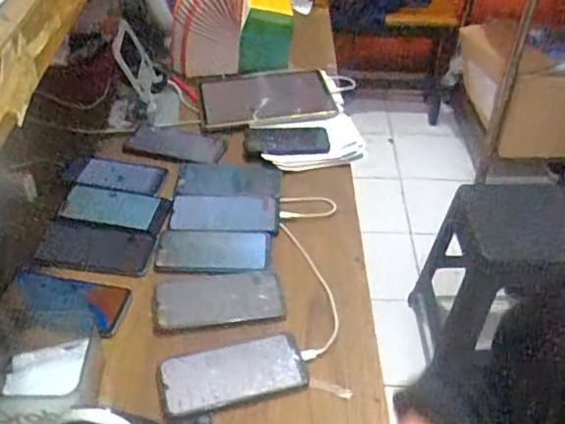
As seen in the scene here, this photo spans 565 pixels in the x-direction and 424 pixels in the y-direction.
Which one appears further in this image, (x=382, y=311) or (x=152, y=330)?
(x=382, y=311)

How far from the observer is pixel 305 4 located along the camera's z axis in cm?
150.4

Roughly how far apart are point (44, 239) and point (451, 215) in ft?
3.276

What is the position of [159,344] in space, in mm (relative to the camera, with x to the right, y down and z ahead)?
(-153, 164, 749)

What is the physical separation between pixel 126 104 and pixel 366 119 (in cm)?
129.4

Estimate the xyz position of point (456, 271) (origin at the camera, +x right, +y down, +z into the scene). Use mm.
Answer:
(492, 168, 1705)

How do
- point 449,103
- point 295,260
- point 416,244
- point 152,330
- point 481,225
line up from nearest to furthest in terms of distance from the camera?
point 152,330 → point 295,260 → point 481,225 → point 416,244 → point 449,103

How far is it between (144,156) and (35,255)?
0.272 metres

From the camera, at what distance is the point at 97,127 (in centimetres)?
111.1

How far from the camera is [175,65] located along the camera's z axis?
1.285m

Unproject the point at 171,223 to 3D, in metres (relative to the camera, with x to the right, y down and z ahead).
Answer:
(-0.166, 0.017, 0.897)

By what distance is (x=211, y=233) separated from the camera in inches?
34.56

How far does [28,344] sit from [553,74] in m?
1.761

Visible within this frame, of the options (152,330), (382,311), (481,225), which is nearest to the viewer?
(152,330)

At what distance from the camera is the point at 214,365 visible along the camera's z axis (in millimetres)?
709

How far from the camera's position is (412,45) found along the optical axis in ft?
7.421

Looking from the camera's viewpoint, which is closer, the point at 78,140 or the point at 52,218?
the point at 52,218

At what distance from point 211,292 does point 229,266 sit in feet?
0.166

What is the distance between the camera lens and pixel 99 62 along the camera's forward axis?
119.0 cm

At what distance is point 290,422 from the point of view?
2.198 feet

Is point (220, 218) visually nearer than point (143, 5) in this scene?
Yes

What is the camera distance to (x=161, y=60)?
1253 millimetres

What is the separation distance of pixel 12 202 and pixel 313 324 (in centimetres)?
48.9
